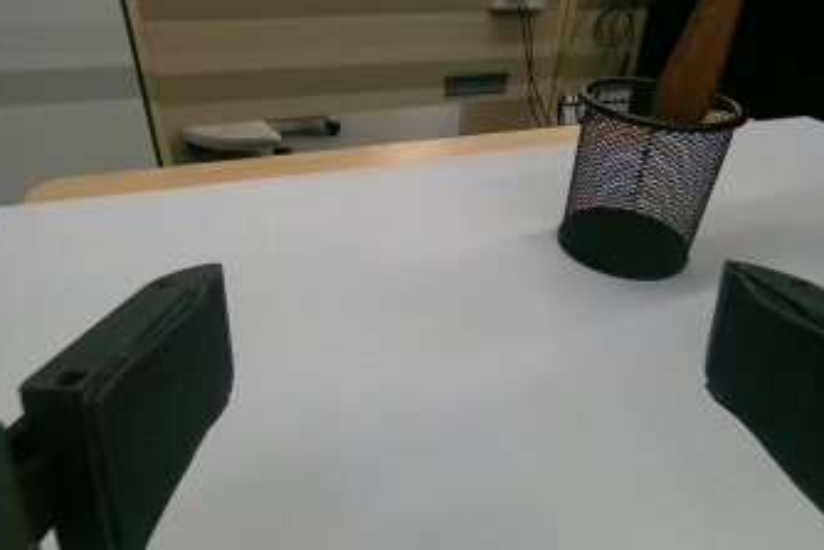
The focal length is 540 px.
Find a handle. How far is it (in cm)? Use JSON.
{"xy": [701, 38], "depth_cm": 28.2}
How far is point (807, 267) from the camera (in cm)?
34.0
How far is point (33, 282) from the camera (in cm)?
29.8
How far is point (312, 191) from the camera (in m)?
0.410
